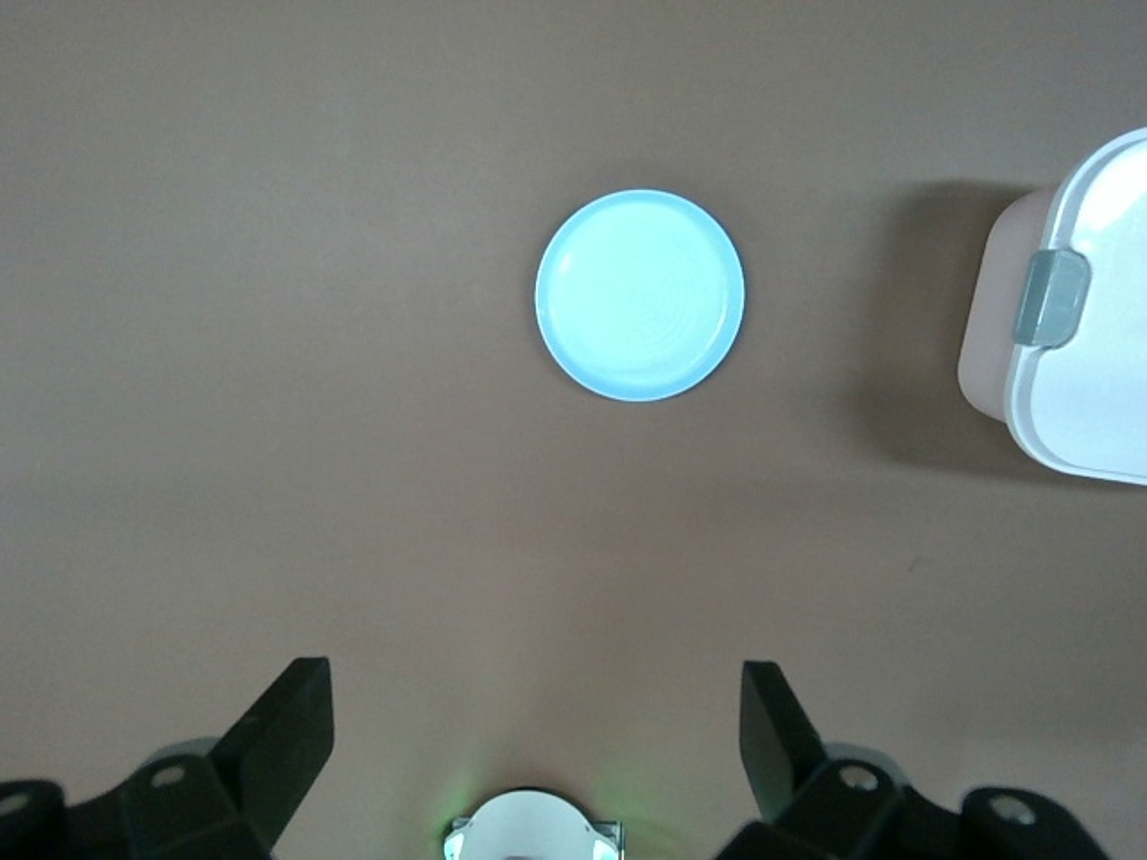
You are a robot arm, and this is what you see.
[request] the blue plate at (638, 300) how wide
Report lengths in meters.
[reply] 0.184
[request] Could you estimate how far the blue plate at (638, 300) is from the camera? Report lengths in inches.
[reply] 24.7
